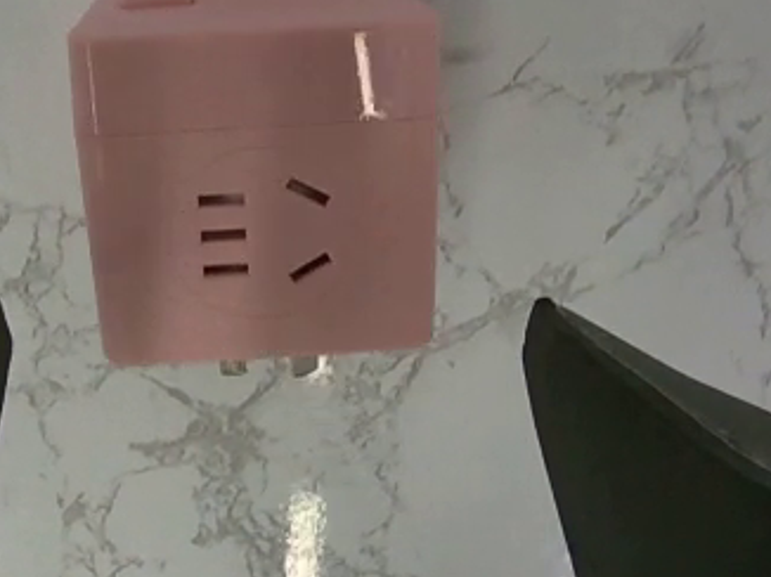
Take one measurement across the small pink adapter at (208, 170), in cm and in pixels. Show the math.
True size ≈ 5.7 cm
Edge pixels: (81, 175), (436, 162)
Size in pixels = √((436 − 81)² + (175 − 162)²) = 355 px
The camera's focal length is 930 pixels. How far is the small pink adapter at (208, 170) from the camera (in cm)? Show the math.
Depth = focal length × true size ÷ size in pixels = 930 × 5.7 ÷ 355 = 14.9 cm
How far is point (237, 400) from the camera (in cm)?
23.5
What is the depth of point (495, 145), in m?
0.21
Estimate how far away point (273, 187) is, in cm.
15.0
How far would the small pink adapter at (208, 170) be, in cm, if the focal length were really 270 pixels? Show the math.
Depth = focal length × true size ÷ size in pixels = 270 × 5.7 ÷ 355 = 4.3 cm
